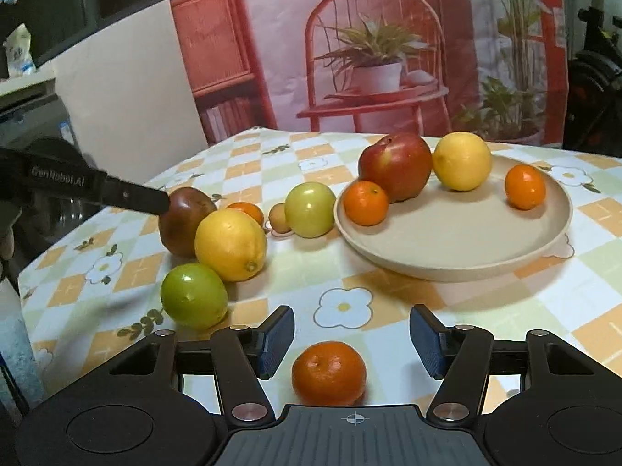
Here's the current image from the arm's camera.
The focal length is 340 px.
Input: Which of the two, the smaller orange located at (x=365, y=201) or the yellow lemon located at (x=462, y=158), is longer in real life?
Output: the yellow lemon
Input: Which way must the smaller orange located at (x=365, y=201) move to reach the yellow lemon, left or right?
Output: right
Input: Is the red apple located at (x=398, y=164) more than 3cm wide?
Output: yes
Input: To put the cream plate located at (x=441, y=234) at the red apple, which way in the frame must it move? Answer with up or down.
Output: up
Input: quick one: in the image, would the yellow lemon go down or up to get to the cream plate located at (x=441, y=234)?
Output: down
